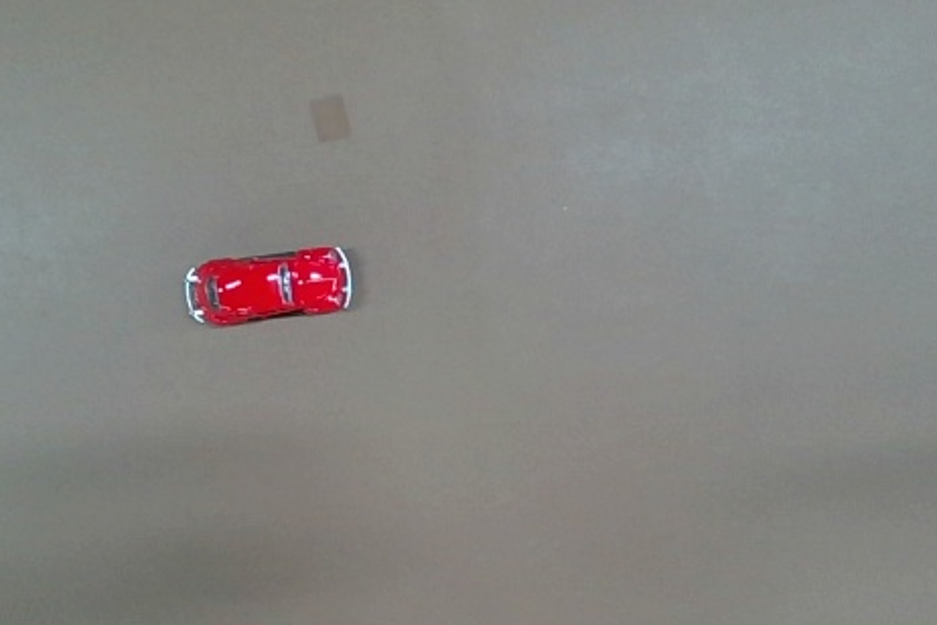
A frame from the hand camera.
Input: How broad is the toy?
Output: About 4.3 cm
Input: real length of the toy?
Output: About 12.0 cm
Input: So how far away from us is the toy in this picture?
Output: About 54.2 cm
